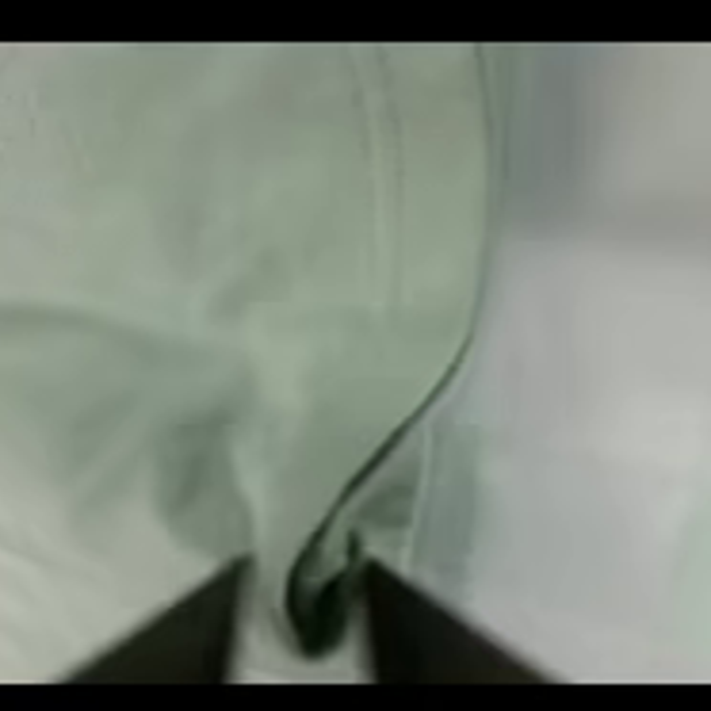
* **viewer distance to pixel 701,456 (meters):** 0.188
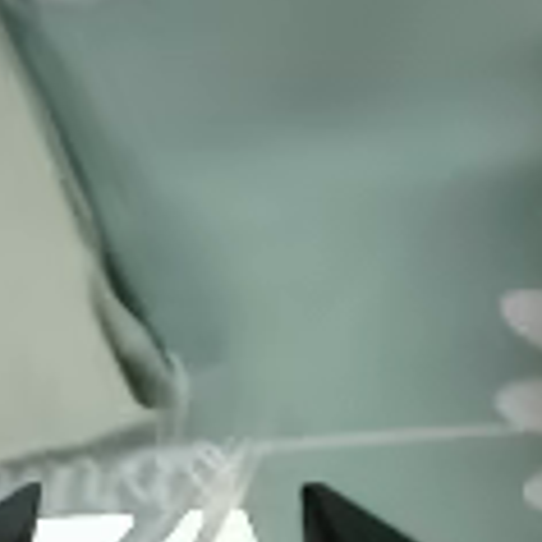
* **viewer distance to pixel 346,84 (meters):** 0.223
